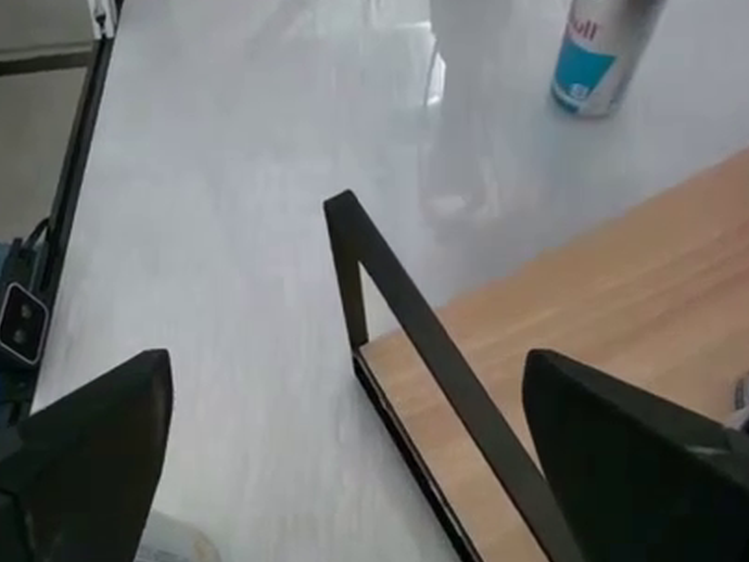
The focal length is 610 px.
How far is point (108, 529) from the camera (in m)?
0.079
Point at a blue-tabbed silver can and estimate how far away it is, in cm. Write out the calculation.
Pixel: (614, 17)
Edge pixels: (572, 6), (648, 40)
Size in pixels = √((648 - 572)² + (40 - 6)²) = 83 px
True size ≈ 5.2 cm
Distance = focal length · true size / size in pixels = 610 · 5.2 / 83 = 38.2 cm
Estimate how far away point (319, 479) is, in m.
0.343
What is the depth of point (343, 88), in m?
0.493
